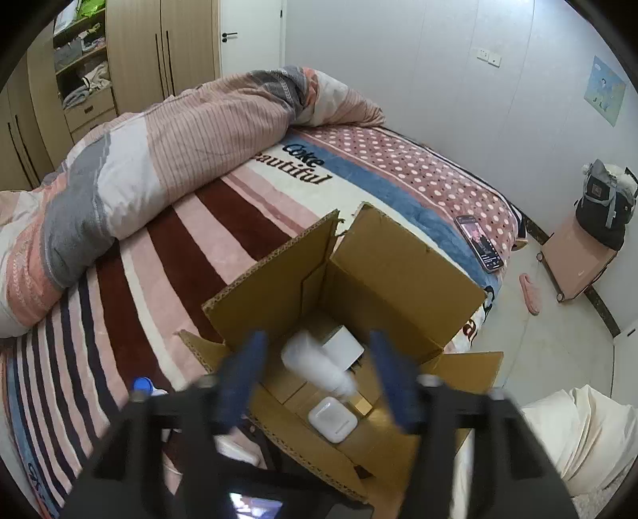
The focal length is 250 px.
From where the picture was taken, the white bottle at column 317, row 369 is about 0.272 m away.
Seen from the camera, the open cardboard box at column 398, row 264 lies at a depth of 0.215 m.
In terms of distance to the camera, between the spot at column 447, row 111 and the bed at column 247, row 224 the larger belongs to the spot at column 447, row 111.
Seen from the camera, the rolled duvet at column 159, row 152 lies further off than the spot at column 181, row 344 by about 0.110 m.
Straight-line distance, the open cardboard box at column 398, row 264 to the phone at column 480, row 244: 0.369 m.
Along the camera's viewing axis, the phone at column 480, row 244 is 0.448 m out.
